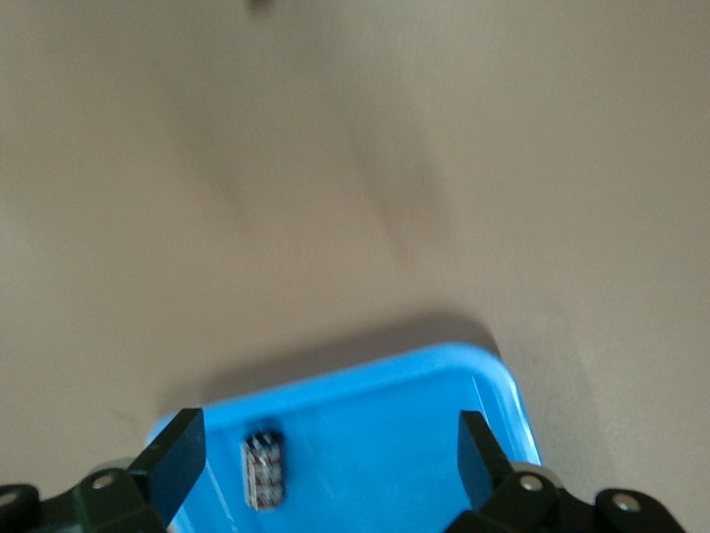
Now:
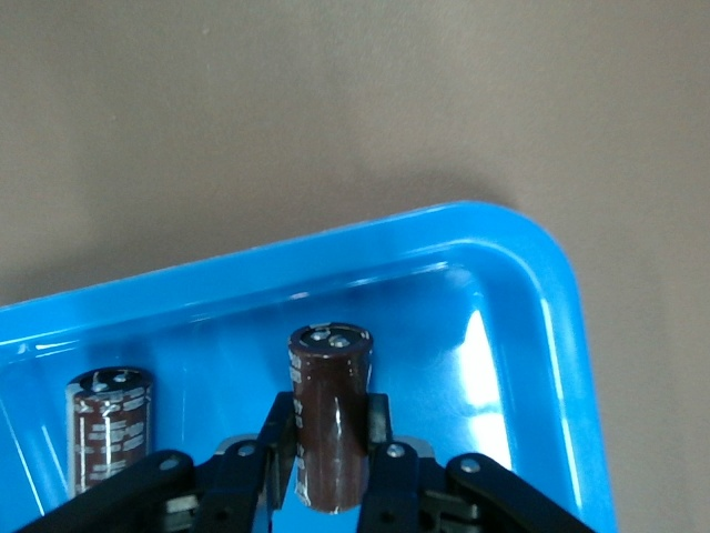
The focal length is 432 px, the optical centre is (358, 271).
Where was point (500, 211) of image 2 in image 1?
[470, 355]
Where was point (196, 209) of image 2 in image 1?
[304, 342]
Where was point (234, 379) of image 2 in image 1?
[333, 437]
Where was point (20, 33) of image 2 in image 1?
[203, 254]
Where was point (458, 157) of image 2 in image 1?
[452, 307]
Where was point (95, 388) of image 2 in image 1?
[258, 446]
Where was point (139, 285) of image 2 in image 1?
[283, 397]
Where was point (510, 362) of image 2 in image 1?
[493, 425]
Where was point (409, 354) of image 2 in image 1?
[434, 420]
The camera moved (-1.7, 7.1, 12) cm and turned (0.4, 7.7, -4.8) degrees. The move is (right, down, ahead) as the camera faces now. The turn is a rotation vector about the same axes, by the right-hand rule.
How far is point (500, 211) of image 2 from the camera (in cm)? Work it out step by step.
Same point in image 1: (470, 355)
Lens distortion: small
Without the rotation = (470, 355) rotated by (-0.4, -7.7, 4.8) degrees = (403, 363)
Parallax in y = 363 − 211 = 152 px
Pixels from centre = 363 − 271 = 92 px
Depth = (focal length × move down − pixels from centre × move ahead) ÷ parallax = (432 × 7.1 − 92 × 12) ÷ 152 = (3067.2 − 1104) ÷ 152 = 1963.2 ÷ 152 = 12.9 cm
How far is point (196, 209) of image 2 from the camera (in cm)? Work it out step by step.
Same point in image 1: (304, 342)
Lens distortion: small
Without the rotation = (304, 342) rotated by (-0.4, -7.7, 4.8) degrees = (237, 340)
Parallax in y = 340 − 209 = 131 px
Pixels from centre = 340 − 271 = 69 px
Depth = (focal length × move down − pixels from centre × move ahead) ÷ parallax = (432 × 7.1 − 69 × 12) ÷ 131 = (3067.2 − 828) ÷ 131 = 2239.2 ÷ 131 = 17.1 cm
